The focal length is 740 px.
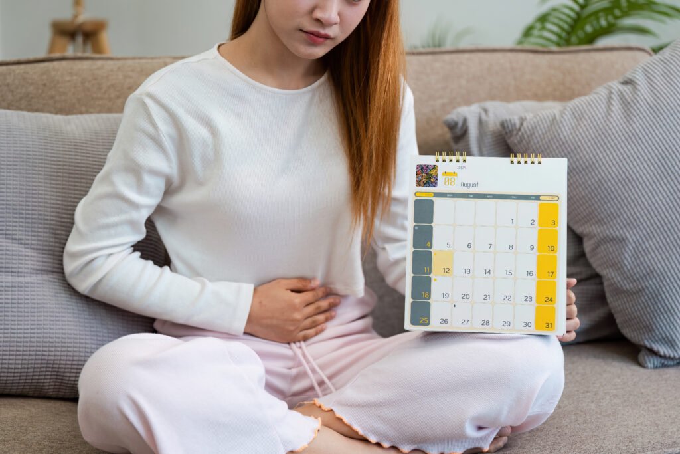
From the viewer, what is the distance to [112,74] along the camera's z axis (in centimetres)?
139

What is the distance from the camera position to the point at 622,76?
140cm

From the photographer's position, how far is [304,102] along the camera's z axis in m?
1.14

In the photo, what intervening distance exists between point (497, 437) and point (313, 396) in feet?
0.91

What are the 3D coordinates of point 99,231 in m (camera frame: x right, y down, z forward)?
(-0.34, 0.01, 1.05)

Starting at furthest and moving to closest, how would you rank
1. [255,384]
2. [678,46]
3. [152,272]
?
[678,46]
[152,272]
[255,384]

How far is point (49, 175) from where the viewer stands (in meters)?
1.13

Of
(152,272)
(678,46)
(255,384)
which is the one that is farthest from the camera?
(678,46)

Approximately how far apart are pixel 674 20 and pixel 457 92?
145 cm

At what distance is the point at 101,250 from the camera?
1057 millimetres

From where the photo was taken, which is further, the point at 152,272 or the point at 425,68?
the point at 425,68

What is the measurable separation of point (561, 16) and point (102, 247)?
2.16 m

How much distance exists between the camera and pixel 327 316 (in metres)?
1.16

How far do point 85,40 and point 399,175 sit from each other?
74.1 inches

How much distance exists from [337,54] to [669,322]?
0.70 m

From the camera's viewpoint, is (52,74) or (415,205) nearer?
(415,205)

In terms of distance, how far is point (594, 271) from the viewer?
134cm

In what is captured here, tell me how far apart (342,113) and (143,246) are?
38 centimetres

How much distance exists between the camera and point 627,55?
1.58m

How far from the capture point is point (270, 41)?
112 cm

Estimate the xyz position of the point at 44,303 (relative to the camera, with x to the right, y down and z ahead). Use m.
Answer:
(-0.43, 0.11, 1.08)

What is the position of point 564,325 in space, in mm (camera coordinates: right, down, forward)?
(289, 127, 960)
